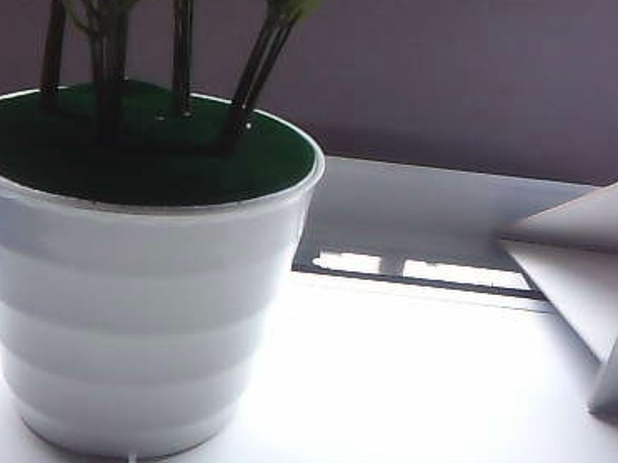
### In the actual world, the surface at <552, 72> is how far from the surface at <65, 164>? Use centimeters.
40.8

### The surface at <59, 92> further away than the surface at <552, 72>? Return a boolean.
false

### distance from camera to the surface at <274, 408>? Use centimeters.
38.3

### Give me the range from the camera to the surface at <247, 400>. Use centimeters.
38.7

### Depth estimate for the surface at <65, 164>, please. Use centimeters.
30.2

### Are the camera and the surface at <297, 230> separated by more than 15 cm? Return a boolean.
true

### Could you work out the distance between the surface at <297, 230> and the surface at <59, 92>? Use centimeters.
13.9

